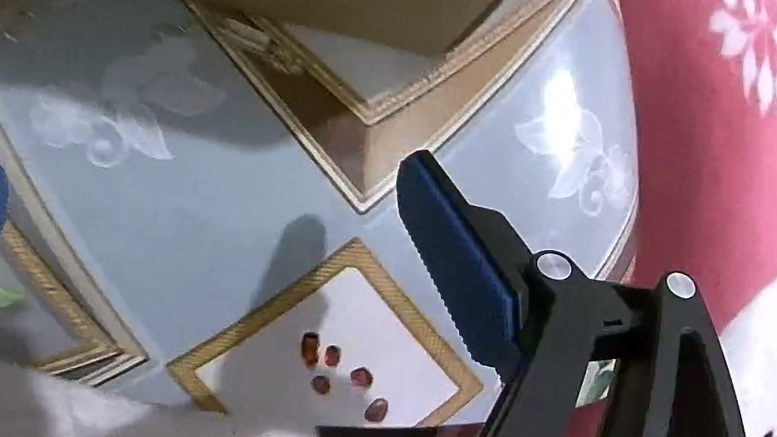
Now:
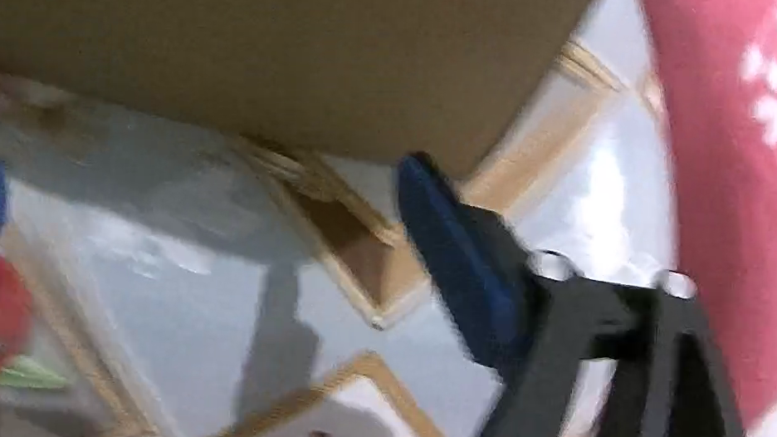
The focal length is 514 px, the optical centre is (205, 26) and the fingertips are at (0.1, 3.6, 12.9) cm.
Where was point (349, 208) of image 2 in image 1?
[322, 82]
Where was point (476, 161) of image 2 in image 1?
[458, 38]
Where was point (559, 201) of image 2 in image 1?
[531, 84]
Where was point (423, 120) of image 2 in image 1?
out of view
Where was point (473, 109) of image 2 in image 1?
out of view
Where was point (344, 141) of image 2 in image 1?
[317, 12]
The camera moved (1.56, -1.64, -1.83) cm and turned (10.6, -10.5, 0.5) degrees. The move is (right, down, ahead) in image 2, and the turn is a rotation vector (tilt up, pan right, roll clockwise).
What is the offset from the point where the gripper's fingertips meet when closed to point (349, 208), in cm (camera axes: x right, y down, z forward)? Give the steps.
Same point in image 1: (322, 82)
Lens distortion: too large to triangulate
Estimated depth: about 16.0 cm
Right of the camera: about 4.9 cm
Down from the camera: about 6.1 cm
Offset = (right, down, depth) - fingertips = (4.9, 6.1, 16.0) - (0.1, 3.6, 12.9) = (4.8, 2.5, 3.1) cm
If I closed now, would that point be between the fingertips? no
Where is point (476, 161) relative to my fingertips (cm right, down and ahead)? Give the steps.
Same point in image 1: (458, 38)
Lens distortion: too large to triangulate
Estimated depth: about 14.3 cm
Right of the camera: about 8.6 cm
Down from the camera: about 4.3 cm
Offset = (right, down, depth) - fingertips = (8.6, 4.3, 14.3) - (0.1, 3.6, 12.9) = (8.5, 0.7, 1.4) cm
If I closed now, would that point be between the fingertips? no
